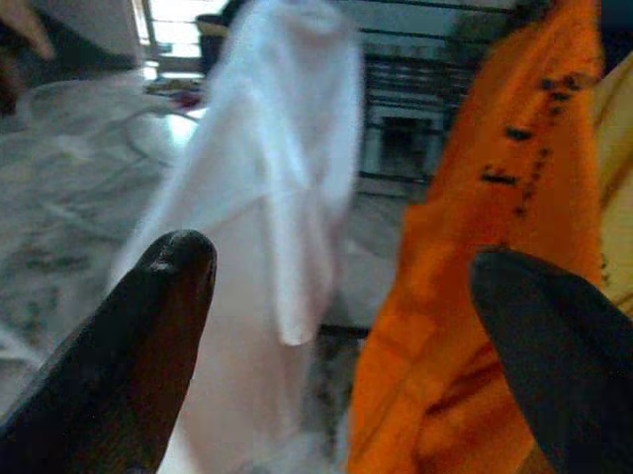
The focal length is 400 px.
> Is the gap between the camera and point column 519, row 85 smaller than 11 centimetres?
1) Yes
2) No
2
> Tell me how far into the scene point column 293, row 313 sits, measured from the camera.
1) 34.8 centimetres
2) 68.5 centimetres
1
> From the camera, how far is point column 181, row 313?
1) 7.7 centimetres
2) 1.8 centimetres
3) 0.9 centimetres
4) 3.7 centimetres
1
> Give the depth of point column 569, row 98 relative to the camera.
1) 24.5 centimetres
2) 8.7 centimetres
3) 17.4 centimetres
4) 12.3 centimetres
1
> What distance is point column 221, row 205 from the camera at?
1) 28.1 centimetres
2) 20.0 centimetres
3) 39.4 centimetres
1
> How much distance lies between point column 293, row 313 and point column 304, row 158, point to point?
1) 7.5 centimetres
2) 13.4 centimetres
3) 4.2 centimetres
2
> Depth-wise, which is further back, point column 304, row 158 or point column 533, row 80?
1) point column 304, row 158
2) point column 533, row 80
1
